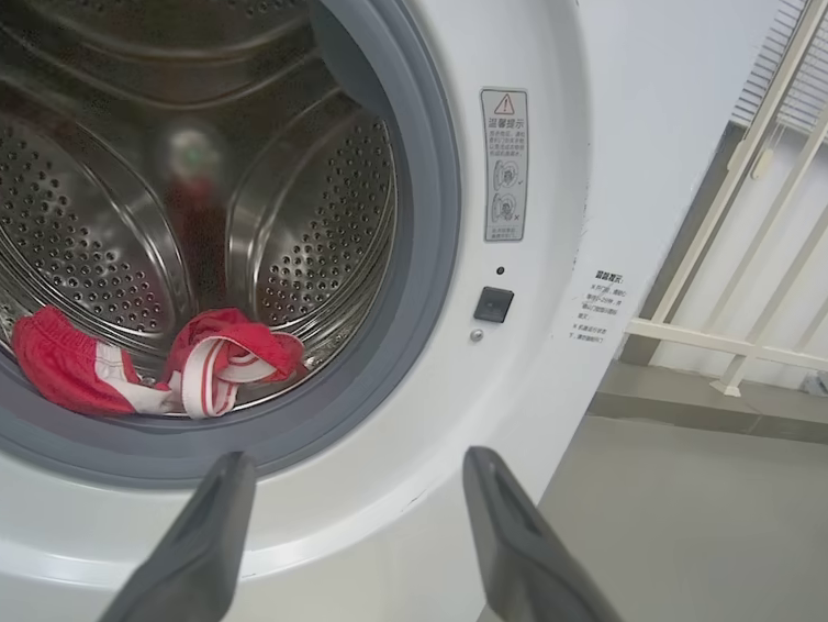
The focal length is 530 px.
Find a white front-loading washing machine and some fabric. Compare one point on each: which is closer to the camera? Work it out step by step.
White front-loading washing machine: pixel (164, 201), depth ≈ 54.0 cm
Fabric: pixel (232, 353), depth ≈ 40.9 cm
Depths: 40.9 < 54.0
Closer: fabric
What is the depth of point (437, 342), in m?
0.349
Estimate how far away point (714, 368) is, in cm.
139.4
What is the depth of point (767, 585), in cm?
88.3
